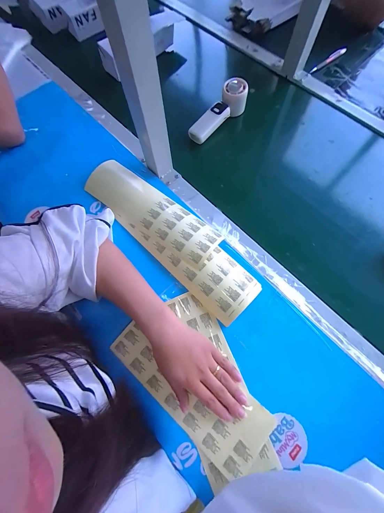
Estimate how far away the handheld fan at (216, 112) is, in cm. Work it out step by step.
Endpoints: (246, 81), (197, 144)
Physical size: about 18.1 cm
Size in pixels = sqrt((246 - 197)^2 + (144 - 81)^2) = 80 px
Focal length: about 220 px
Depth = focal length * physical size / size in pixels = 220 * 18.1 / 80 = 49.8 cm
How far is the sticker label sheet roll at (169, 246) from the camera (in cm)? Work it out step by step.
Endpoints: (100, 163), (247, 306)
Physical size: about 38.2 cm
Size in pixels = sqrt((247 - 100)^2 + (306 - 163)^2) = 205 px
Depth = focal length * physical size / size in pixels = 220 * 38.2 / 205 = 41.0 cm
